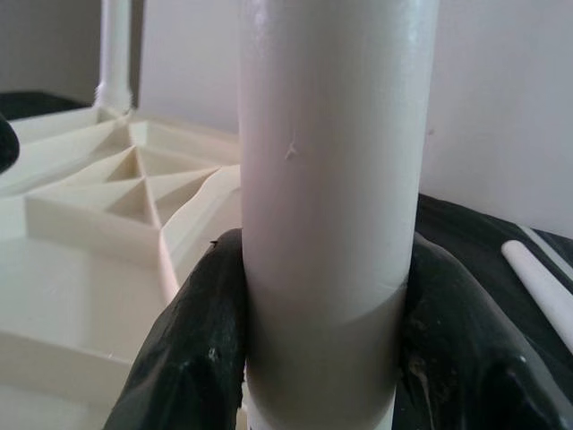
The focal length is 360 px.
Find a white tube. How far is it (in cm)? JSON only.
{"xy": [335, 72], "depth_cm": 5.6}
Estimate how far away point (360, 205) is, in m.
0.060
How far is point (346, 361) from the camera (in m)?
0.068
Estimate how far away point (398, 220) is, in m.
0.064
